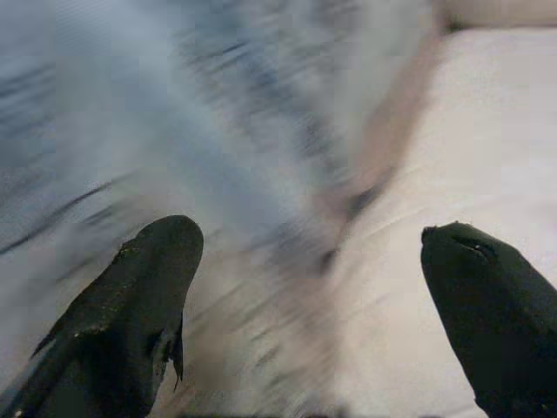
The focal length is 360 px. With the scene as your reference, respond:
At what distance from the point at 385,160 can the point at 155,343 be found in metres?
0.506

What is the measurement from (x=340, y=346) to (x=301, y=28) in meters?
0.287

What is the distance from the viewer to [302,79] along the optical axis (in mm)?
298

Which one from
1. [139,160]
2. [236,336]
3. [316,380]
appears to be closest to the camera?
[139,160]

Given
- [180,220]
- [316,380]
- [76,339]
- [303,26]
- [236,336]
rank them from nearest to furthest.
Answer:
[76,339]
[180,220]
[236,336]
[316,380]
[303,26]

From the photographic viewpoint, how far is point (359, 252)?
42.1 centimetres

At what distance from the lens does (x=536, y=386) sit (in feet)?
0.202

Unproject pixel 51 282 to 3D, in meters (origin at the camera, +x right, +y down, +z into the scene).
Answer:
(-0.089, 0.028, 0.139)

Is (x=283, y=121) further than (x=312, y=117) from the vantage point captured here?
No

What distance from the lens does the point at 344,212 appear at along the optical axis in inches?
16.30

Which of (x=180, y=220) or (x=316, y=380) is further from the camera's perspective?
(x=316, y=380)

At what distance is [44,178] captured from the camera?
13.4 cm

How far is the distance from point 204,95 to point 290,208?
0.379ft

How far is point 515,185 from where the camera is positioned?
469 mm

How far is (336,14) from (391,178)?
0.245 m

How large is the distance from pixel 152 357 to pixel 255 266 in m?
0.156

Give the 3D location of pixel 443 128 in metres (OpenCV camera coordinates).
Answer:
(0.289, -0.143, 0.619)

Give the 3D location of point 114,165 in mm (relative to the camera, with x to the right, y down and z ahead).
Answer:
(-71, -19, 152)

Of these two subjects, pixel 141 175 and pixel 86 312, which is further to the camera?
pixel 141 175

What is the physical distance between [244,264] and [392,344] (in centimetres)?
19.3

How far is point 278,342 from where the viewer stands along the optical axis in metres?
0.223

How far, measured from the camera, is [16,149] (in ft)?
0.420

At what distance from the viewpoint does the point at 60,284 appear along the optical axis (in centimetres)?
14.0
